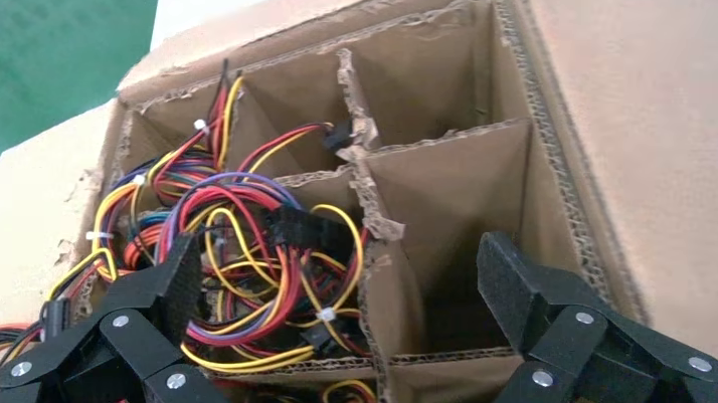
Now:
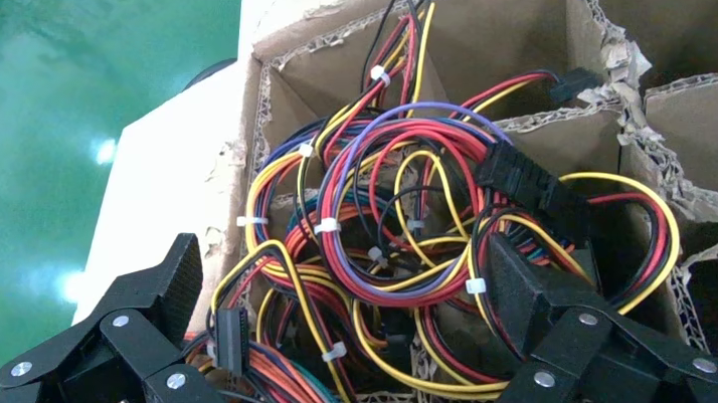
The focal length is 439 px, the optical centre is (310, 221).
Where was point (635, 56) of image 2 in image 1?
[369, 127]
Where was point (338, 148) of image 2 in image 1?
[165, 179]
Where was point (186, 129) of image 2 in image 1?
[56, 156]
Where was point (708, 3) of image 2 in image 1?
[450, 94]
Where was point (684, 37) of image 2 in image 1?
[443, 115]
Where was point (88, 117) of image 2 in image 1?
out of view
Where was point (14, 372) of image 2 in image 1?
on the gripper
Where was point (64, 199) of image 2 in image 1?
out of view
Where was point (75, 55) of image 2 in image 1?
out of view
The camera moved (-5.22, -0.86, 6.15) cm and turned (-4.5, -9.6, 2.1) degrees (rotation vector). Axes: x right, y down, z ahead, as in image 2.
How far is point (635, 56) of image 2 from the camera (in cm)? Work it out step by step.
Same point in image 1: (369, 127)
Lens distortion: small
Without the rotation = (369, 127) rotated by (4.5, 9.6, -2.1) degrees = (444, 82)
Parallax in x = 444 - 635 = -191 px
Pixels from centre = 444 - 310 = 134 px
Depth = (focal length * move right - pixels from centre * move ahead) / parallax = (439 * (-5.22) - 134 * 6.15) / (-191) = (-2291.58 - 824.1) / (-191) = -3115.68 / (-191) = 16.3 cm
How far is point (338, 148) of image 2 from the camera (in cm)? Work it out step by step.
Same point in image 1: (165, 179)
Lens distortion: small
Without the rotation = (165, 179) rotated by (4.5, 9.6, -2.1) degrees = (240, 150)
Parallax in x = 240 - 338 = -98 px
Pixels from centre = 240 - 310 = -70 px
Depth = (focal length * move right - pixels from centre * move ahead) / parallax = (439 * (-5.22) - (-70) * 6.15) / (-98) = (-2291.58 - (-430.5)) / (-98) = -1861.08 / (-98) = 19.0 cm
